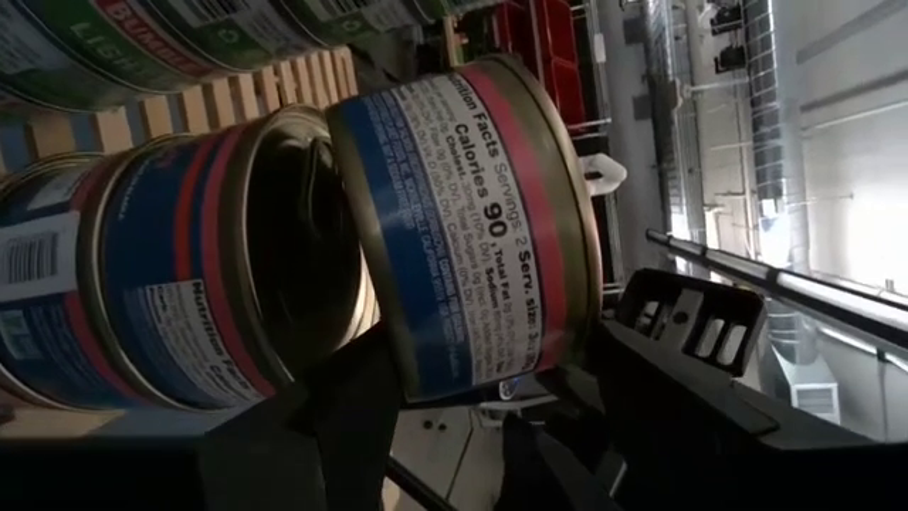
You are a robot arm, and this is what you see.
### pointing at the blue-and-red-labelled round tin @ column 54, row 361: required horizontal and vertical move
0.108 m left; 0.006 m down

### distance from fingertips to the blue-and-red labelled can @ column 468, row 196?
Around 0.037 m

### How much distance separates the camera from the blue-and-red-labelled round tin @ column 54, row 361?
Around 0.111 m

